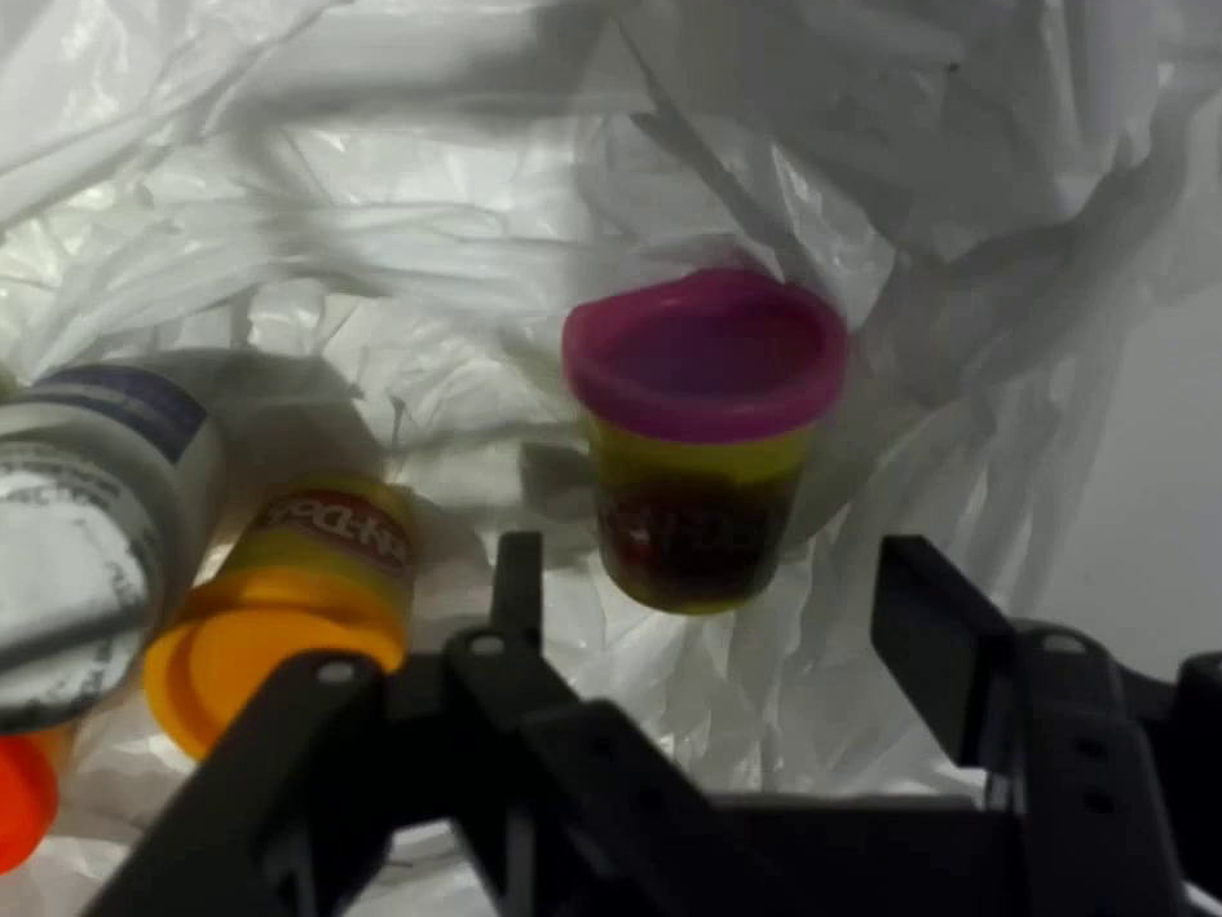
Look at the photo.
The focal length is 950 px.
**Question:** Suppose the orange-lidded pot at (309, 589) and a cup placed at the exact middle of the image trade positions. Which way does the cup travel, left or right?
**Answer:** left

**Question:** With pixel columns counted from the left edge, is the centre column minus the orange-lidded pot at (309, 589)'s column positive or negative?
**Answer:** positive

